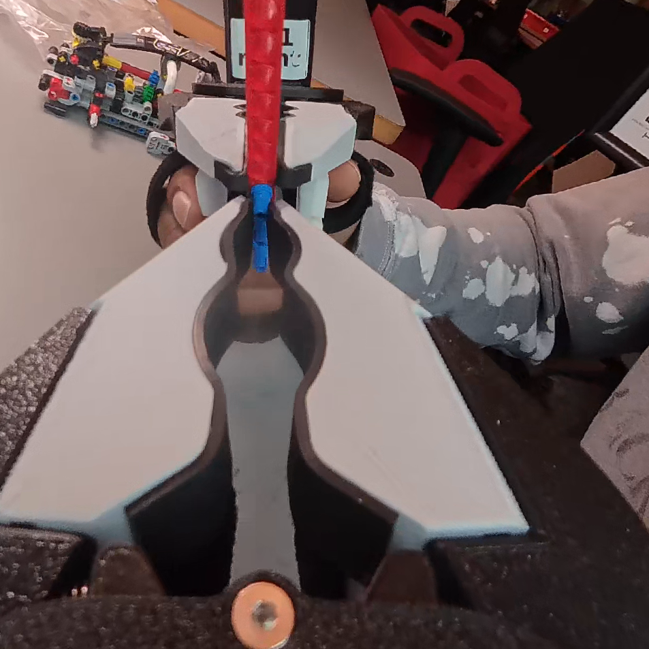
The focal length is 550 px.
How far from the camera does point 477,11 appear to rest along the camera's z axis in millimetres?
4630

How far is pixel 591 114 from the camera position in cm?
105.8

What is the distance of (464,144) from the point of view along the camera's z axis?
1.012 metres

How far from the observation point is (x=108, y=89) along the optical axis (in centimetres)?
40.3

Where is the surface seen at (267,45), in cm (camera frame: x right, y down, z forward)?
(-1.2, -5.6, 10.2)

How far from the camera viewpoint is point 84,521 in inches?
2.52

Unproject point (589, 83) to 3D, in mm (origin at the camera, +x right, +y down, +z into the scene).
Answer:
(526, -500, 1122)

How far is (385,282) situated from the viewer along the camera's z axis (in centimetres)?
10.6

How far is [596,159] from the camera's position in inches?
50.54

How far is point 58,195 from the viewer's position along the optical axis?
0.337 m

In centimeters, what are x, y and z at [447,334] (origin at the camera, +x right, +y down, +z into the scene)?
(2.0, 0.0, 9.6)

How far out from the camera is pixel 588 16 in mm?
1270

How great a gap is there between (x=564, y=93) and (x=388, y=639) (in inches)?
51.66
